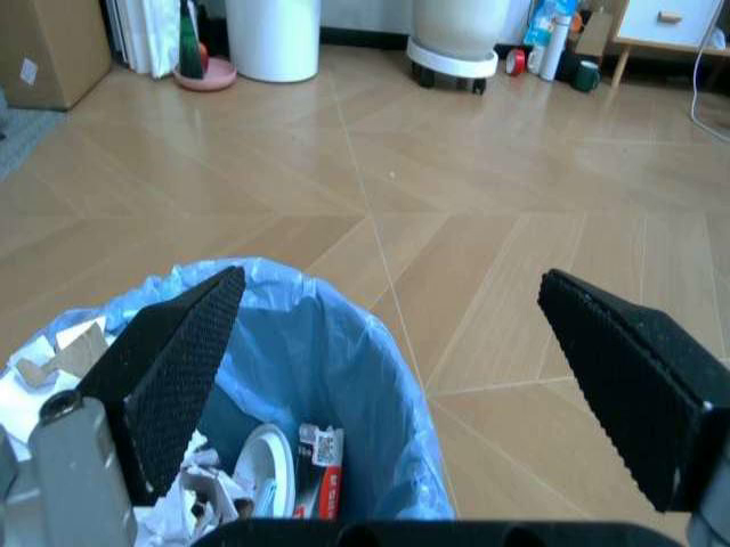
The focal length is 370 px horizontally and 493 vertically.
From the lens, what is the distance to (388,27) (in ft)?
6.134

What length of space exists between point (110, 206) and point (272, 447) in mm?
675

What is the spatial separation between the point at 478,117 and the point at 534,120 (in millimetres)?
246

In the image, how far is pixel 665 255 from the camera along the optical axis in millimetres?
901

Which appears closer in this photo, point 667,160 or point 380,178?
point 380,178

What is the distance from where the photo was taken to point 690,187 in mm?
1190

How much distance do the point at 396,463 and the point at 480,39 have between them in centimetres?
150.2

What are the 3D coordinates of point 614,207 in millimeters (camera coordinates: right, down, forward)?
(722, -142, 1036)

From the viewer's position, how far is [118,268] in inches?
26.33

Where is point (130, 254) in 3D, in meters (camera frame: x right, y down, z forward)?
(-0.438, -0.029, 0.696)

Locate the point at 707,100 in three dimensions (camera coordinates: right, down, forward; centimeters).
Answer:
(184.4, -69.2, 193.1)

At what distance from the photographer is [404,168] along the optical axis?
41.36 inches

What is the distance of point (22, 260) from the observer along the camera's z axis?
0.656 metres

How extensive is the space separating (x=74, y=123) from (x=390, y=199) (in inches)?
34.69

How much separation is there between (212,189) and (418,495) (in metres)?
0.800

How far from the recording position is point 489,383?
1.951ft

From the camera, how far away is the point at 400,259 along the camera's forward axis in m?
0.777

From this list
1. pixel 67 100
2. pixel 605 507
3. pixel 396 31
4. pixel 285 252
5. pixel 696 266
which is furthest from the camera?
pixel 396 31

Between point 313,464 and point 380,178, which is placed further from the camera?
point 380,178

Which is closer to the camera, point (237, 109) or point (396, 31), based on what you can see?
point (237, 109)

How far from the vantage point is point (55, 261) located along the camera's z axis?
0.662 meters

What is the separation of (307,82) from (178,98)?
1.548 ft

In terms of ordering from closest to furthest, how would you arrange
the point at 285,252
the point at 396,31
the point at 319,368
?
1. the point at 319,368
2. the point at 285,252
3. the point at 396,31
